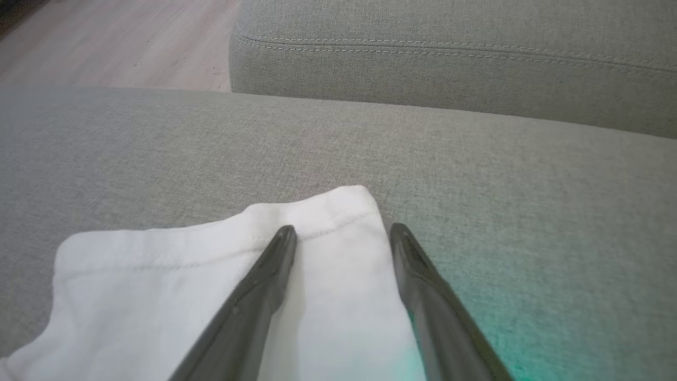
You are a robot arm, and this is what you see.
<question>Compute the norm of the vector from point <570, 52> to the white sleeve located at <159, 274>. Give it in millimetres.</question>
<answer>about 318 mm</answer>
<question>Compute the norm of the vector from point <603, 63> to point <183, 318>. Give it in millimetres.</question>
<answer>about 331 mm</answer>
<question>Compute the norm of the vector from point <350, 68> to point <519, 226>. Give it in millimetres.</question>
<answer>about 219 mm</answer>
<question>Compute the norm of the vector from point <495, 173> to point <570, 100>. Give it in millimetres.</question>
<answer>about 188 mm</answer>
